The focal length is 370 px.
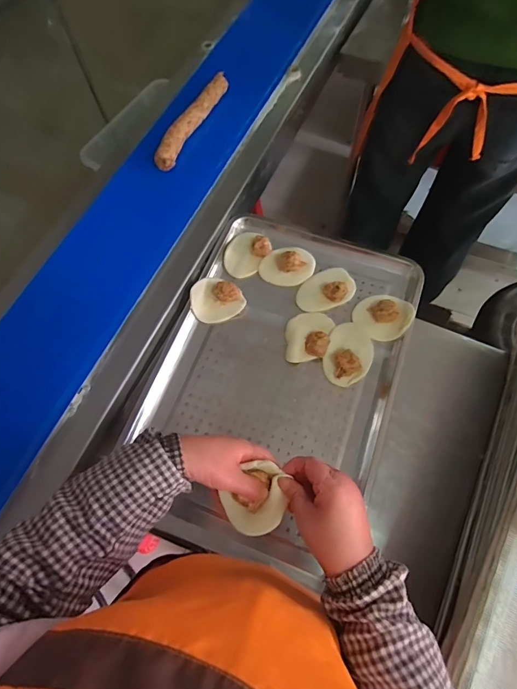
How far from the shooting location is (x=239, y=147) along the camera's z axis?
79.7 centimetres

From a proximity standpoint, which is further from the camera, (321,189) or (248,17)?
(321,189)

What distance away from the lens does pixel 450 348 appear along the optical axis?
64.7cm

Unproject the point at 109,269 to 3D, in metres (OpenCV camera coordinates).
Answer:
(-0.286, -0.144, 0.719)

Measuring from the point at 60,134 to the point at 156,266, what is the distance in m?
0.811

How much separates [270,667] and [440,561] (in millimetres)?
412

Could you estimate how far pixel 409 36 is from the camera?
72.0 centimetres

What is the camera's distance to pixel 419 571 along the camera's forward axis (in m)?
0.523

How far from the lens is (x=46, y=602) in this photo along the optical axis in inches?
11.67

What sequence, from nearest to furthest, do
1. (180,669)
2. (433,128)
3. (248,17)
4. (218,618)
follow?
1. (180,669)
2. (218,618)
3. (433,128)
4. (248,17)

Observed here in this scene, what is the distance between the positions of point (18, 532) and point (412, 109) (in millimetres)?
964

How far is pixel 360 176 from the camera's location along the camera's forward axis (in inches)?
41.36

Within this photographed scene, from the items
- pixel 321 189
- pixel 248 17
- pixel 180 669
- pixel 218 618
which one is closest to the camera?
pixel 180 669

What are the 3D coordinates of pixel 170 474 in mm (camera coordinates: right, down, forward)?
(-83, 124, 355)

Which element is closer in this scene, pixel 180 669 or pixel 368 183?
pixel 180 669

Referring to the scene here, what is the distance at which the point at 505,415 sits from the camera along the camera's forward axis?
0.555 meters

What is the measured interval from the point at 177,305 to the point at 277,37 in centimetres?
78.3

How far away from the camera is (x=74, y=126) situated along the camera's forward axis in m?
1.167

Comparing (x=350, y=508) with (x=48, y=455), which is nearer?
(x=350, y=508)

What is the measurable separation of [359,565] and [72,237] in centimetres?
70.2

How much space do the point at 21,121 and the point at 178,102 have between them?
0.562 meters

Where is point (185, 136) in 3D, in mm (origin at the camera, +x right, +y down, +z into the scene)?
(-152, -435, 785)

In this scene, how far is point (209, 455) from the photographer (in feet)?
1.259
